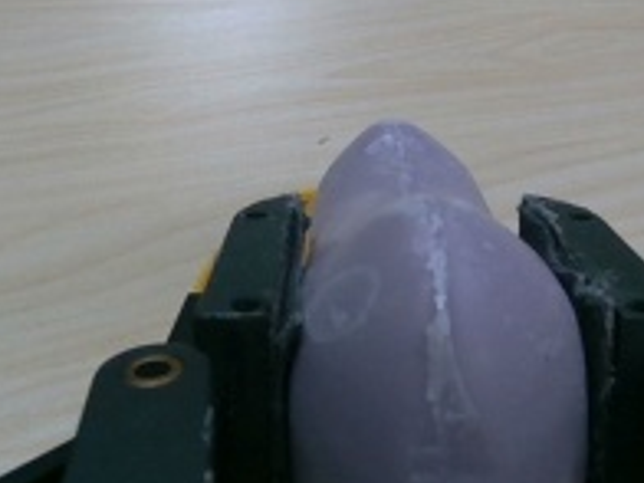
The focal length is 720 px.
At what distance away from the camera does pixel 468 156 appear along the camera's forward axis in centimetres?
28.6

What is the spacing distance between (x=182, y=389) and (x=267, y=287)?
0.65 inches

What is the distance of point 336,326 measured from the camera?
0.253 ft

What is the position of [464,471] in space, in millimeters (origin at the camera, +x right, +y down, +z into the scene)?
(13, 21, 67)

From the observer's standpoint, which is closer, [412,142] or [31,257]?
[412,142]

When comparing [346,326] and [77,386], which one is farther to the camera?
[77,386]

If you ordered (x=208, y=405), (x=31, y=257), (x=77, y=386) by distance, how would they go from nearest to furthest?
1. (x=208, y=405)
2. (x=77, y=386)
3. (x=31, y=257)

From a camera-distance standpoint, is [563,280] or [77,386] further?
[77,386]

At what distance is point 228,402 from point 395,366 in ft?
0.064

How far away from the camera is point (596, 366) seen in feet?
0.257

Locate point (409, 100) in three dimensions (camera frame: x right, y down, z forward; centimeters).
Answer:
(3.8, -6.1, 30.3)

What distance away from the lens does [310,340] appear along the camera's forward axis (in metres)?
0.079

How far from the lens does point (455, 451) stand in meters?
0.067

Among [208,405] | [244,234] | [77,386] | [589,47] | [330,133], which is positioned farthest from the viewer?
[589,47]

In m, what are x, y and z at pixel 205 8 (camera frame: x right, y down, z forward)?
(-0.055, -0.110, 0.333)

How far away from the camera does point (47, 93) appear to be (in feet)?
0.986

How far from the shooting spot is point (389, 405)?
7.0 centimetres

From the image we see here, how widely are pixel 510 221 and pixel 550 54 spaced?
0.102 meters

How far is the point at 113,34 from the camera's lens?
0.322m

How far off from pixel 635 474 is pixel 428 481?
2.7 centimetres

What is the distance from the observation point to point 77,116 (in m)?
0.294

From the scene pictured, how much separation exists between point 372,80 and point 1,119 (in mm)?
154
